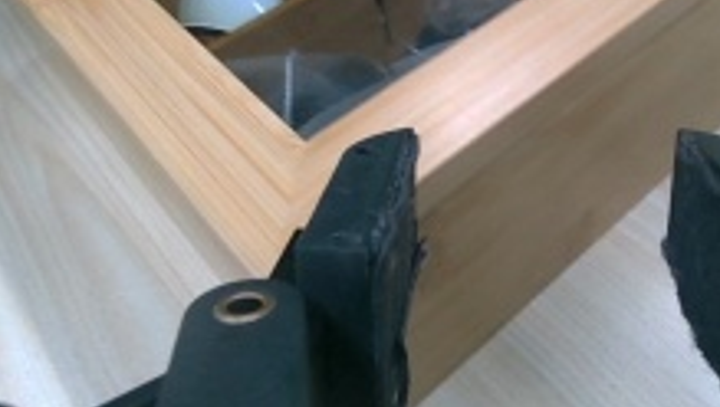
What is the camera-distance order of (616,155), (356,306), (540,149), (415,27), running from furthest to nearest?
(415,27), (616,155), (540,149), (356,306)

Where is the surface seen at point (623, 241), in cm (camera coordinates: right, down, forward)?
(8.2, 1.2, 21.6)

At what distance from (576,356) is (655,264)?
0.039m

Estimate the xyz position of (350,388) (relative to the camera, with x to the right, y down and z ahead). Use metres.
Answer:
(-0.001, 0.020, 0.079)

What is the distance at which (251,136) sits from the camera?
0.149 metres

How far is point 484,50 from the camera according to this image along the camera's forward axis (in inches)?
6.01

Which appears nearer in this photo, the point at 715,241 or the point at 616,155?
the point at 715,241

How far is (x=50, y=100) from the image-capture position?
303mm

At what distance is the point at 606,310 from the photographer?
204 millimetres

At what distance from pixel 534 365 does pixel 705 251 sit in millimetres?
122

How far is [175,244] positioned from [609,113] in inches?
5.84

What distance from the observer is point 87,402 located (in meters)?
0.222

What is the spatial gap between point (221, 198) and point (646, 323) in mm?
128

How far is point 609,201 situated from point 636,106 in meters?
0.036

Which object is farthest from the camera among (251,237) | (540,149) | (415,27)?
(415,27)

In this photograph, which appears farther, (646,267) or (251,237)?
(646,267)

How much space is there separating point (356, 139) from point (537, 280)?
86mm

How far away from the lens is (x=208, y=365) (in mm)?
65

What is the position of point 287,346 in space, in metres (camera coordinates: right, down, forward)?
(-0.006, 0.012, 0.066)

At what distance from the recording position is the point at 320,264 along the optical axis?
0.244 ft

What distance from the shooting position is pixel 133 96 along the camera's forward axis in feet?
0.533

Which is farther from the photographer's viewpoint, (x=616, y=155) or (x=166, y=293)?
(x=166, y=293)

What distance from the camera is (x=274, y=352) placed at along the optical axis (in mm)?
65
